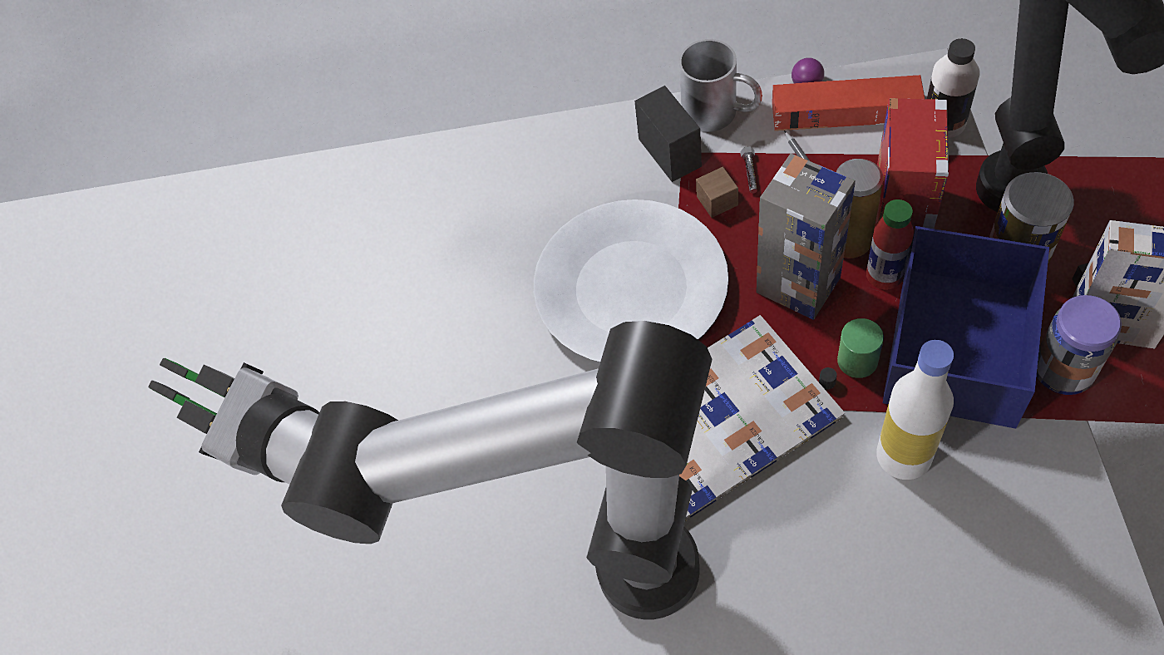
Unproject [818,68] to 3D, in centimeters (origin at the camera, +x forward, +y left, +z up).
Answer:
(151.4, -30.8, 33.7)

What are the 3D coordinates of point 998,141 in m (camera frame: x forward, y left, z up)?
(2.466, -0.882, 0.394)

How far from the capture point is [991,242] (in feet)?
4.258

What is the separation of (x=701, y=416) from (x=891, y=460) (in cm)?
21.3

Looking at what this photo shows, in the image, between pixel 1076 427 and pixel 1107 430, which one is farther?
pixel 1107 430

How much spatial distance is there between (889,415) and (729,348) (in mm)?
229

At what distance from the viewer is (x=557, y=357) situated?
1.385 metres

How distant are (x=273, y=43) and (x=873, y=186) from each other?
196.4 centimetres

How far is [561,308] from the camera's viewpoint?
1.403 meters

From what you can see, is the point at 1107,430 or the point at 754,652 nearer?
the point at 754,652

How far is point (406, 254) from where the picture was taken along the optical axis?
148.4cm

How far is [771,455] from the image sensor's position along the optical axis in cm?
128.0

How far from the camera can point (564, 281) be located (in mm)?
1426

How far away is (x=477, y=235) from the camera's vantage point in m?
1.487

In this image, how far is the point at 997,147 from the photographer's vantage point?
245.9cm

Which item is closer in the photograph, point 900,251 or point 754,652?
point 754,652

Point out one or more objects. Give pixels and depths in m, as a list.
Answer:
- bolt (749, 167): 1.477 m
- bottle (917, 414): 1.136 m

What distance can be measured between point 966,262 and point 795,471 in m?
0.320
